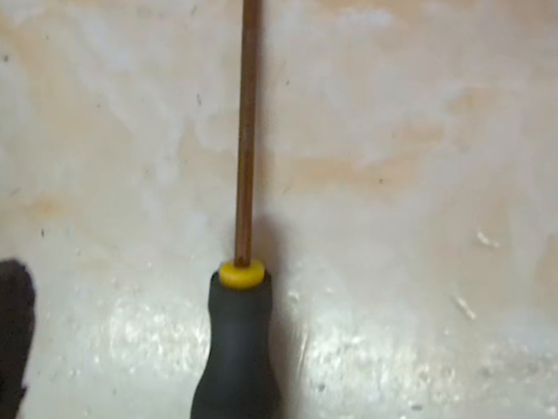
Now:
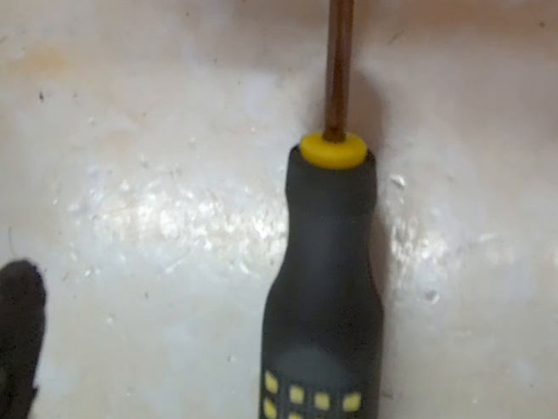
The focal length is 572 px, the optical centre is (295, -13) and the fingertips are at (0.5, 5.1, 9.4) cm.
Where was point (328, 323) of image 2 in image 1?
[234, 403]
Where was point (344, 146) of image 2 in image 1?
[248, 271]
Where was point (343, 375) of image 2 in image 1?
out of view
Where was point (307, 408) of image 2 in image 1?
out of view
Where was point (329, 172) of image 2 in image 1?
[236, 290]
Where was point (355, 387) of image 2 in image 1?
out of view
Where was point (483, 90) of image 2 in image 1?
[346, 228]
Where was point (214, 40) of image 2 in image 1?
[165, 191]
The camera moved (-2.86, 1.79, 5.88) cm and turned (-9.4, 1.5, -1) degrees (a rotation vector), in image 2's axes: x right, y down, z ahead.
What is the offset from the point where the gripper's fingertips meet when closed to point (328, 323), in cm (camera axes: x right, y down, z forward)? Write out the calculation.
Same point in image 1: (234, 403)
Lens distortion: small
Without the rotation = (234, 403) rotated by (9.4, -1.5, 1) degrees = (220, 274)
Shift in x = 220 − 328 = -108 px
Pixels from centre = 220 − 295 = -75 px
Depth = (focal length × move right − pixels from centre × move ahead) ÷ shift = (572 × (-2.86) − (-75) × 5.88) ÷ (-108) = (-1635.92 − (-441)) ÷ (-108) = -1194.92 ÷ (-108) = 11.1 cm
Right of the camera ≈ 0.6 cm
Down from the camera ≈ 6.1 cm
Offset = (right, down, depth) − fingertips = (0.6, 6.1, 11.1) − (0.5, 5.1, 9.4) = (0.1, 1.0, 1.7) cm
Between the fingers? maybe
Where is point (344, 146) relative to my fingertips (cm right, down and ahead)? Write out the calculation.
Same point in image 1: (248, 271)
Lens distortion: small
Without the rotation = (248, 271) rotated by (9.4, -1.5, 1) degrees = (232, 162)
Shift in x = 232 − 344 = -112 px
Pixels from centre = 232 − 295 = -63 px
Depth = (focal length × move right − pixels from centre × move ahead) ÷ shift = (572 × (-2.86) − (-63) × 5.88) ÷ (-112) = (-1635.92 − (-370.44)) ÷ (-112) = -1265.48 ÷ (-112) = 11.3 cm
Right of the camera ≈ 1.0 cm
Down from the camera ≈ 2.9 cm
Offset = (right, down, depth) − fingertips = (1.0, 2.9, 11.3) − (0.5, 5.1, 9.4) = (0.5, -2.2, 1.9) cm
Between the fingers? no
